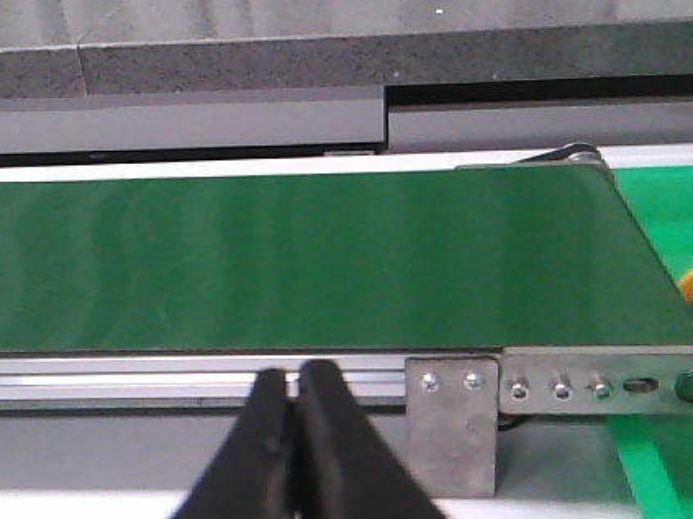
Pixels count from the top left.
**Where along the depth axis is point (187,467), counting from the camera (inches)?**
13.7 in

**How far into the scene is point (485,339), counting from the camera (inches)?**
11.9 in

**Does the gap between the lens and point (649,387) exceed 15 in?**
no

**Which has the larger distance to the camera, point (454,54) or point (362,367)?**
point (454,54)

